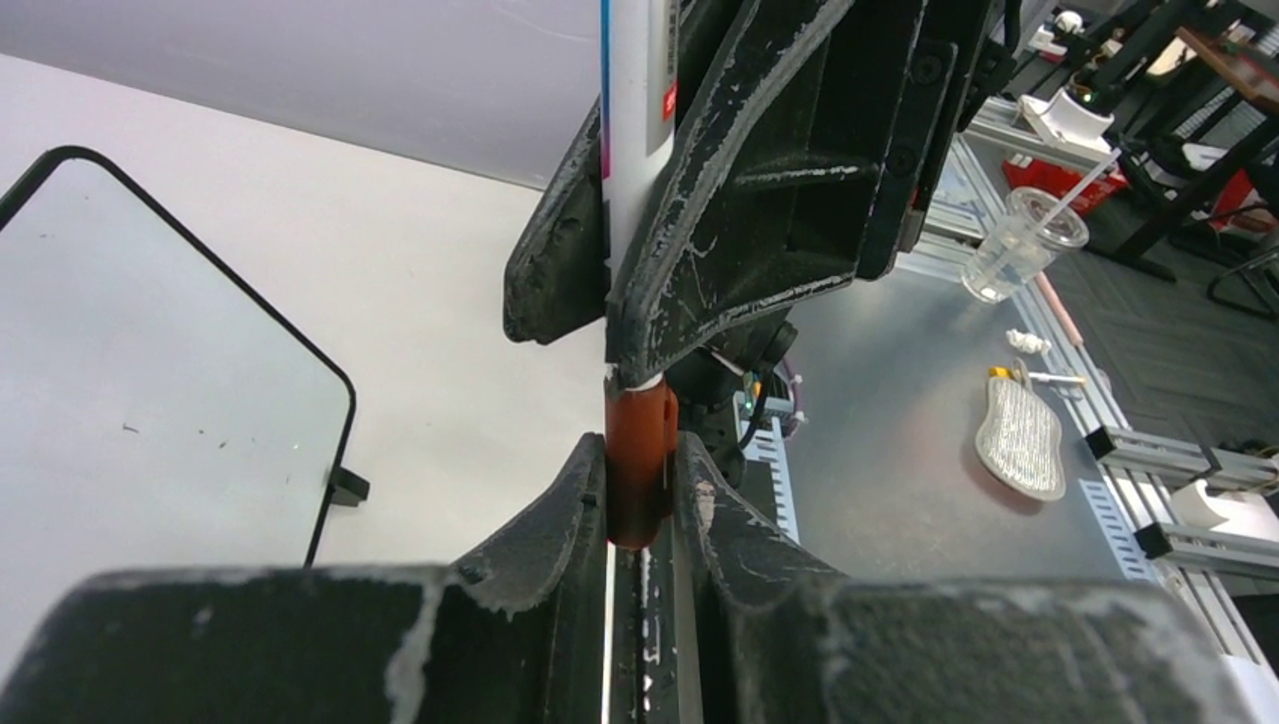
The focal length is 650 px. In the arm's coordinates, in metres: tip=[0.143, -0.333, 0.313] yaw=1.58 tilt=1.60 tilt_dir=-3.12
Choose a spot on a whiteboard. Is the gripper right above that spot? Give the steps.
Whiteboard: at (151, 377)
Where the gripper would land: (641, 445)
Gap right in the picture ≈ -0.194 m
Gap up in the picture ≈ 0.109 m
Picture right, in the arm's axes = (cos(yaw), sin(yaw)) = (cos(1.58), sin(1.58)) = (-0.009, 1.000)
Picture up, in the arm's axes = (-sin(yaw), cos(yaw)) = (-1.000, -0.009)
Move = gap right * picture right + gap up * picture up = -0.194 * (-0.009, 1.000) + 0.109 * (-1.000, -0.009) = (-0.107, -0.195) m
New position = tip + move = (0.143, -0.333) + (-0.107, -0.195) = (0.036, -0.528) m
Length of the move = sqrt((-0.107)^2 + (-0.195)^2) = 0.222 m
Lined up (within 0.02 m)? 0.222 >= 0.02, so no
